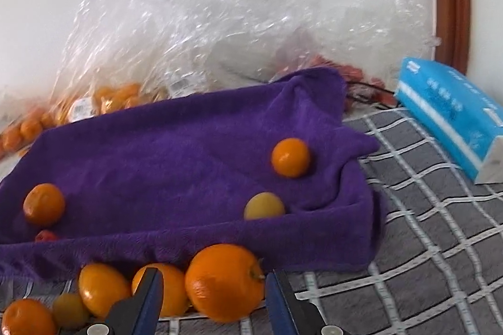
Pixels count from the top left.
Question: Is the large orange seen at x=225, y=282 thinner than 0.8 in in width? Answer yes or no.
Answer: No

Question: Assuming the large orange seen at x=225, y=282 stays put, should the purple towel-lined tray seen at x=160, y=164 be carried down or up in the picture to reach it?
Answer: down

Question: Depth relative to the camera, the purple towel-lined tray seen at x=160, y=164 vs the large orange seen at x=225, y=282: closer or farther?
Answer: farther

Question: Say right or left: which way should the purple towel-lined tray seen at x=160, y=164 move to be centred horizontally in this photo?
Answer: right

